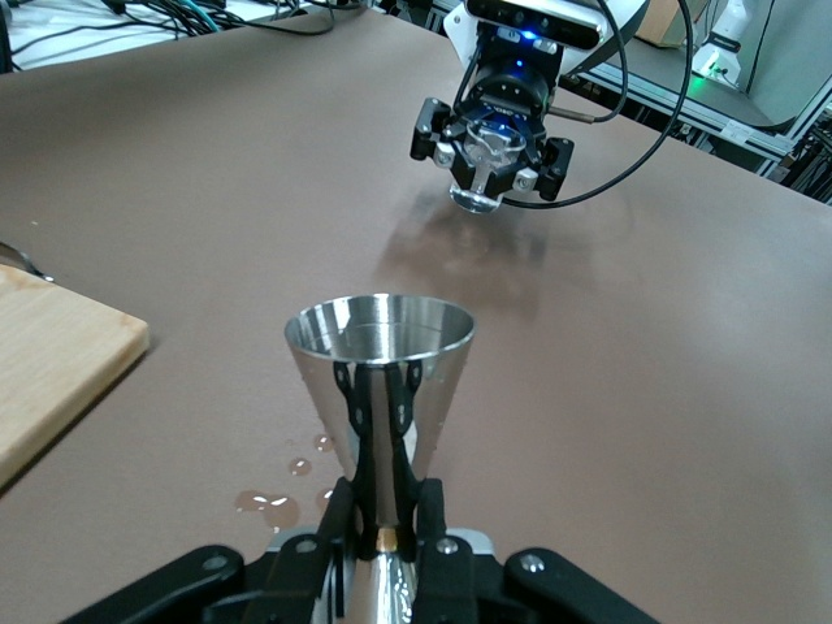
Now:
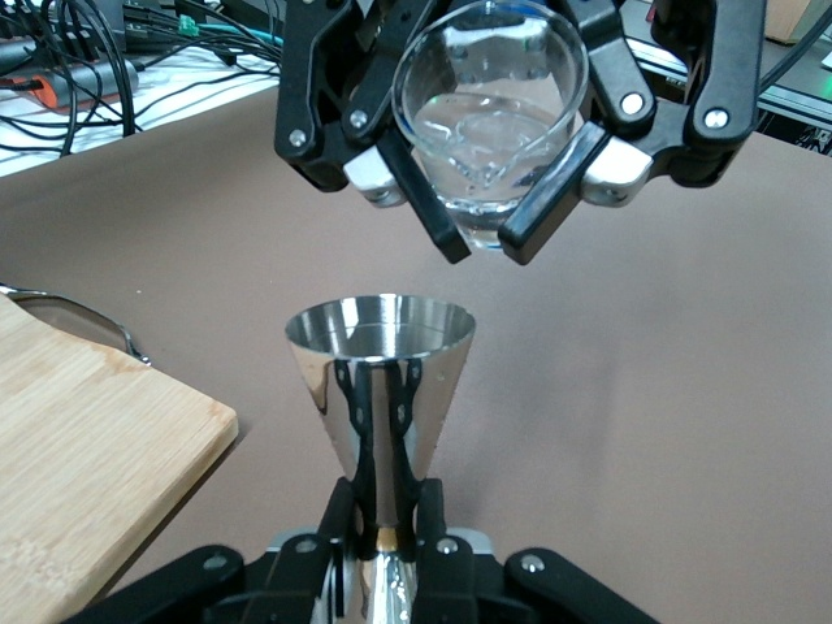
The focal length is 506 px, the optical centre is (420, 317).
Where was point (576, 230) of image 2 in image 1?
hidden
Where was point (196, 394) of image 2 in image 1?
[106, 307]
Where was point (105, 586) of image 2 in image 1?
[24, 467]
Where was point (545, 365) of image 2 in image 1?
[435, 294]
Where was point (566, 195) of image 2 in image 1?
moved
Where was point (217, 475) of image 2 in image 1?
[130, 379]
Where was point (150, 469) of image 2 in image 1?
[63, 368]
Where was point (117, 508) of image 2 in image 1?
[32, 400]
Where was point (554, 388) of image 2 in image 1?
hidden
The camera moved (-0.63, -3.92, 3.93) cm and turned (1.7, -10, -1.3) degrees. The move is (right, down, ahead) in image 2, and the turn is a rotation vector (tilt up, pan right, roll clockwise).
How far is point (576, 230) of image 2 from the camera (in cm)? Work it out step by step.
In image 1: hidden, so can't triangulate
Depth by eye ≈ 50.5 cm
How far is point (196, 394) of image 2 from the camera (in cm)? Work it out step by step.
In image 1: (106, 307)
Lens distortion: small
Corrected for the turn = (106, 307) rotated by (-1.7, 10, 1.3) degrees = (218, 317)
Disparity in y = 317 − 394 = -77 px
Pixels from centre = 317 − 317 = 0 px
Depth = (focal length × move down − pixels from centre × move ahead) ÷ disparity = (506 × (-3.92) − 0 × 3.93) ÷ (-77) = (-1983.52 − 0) ÷ (-77) = -1983.52 ÷ (-77) = 25.8 cm
